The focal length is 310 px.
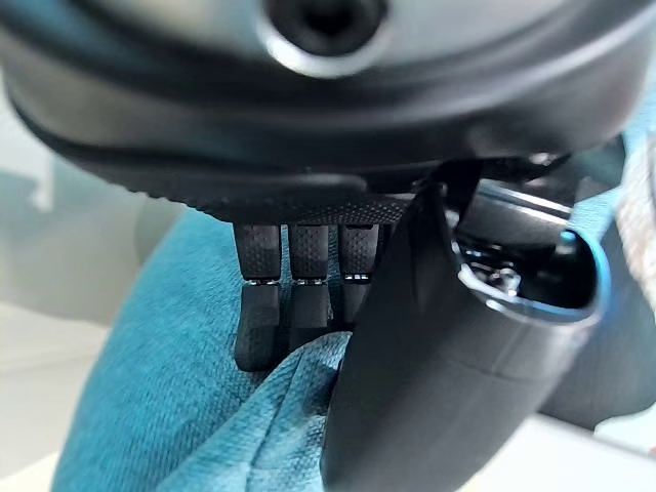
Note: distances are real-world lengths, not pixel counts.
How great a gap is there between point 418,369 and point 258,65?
66 millimetres

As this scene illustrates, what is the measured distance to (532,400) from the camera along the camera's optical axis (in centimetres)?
6.7

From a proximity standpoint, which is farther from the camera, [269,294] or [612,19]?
[269,294]

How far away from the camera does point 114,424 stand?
0.278 feet

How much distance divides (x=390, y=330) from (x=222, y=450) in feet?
0.160

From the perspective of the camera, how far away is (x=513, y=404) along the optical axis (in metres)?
0.068

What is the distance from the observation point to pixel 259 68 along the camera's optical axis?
4.7 centimetres

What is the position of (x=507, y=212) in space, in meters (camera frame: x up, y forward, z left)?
(0.010, 0.066, -0.035)

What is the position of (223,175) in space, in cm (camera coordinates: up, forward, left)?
(1.6, 6.1, 2.3)

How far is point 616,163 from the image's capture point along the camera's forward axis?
0.219 ft

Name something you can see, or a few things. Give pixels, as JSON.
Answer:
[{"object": "teal fabric", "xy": [173, 401]}]

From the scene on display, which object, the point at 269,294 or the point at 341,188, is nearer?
the point at 341,188

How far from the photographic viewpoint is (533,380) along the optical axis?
64mm

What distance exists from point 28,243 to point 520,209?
36.8 cm

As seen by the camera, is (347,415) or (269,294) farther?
(269,294)

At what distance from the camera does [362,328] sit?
8.3cm

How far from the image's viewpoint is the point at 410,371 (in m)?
0.071

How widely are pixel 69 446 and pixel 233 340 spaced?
55mm
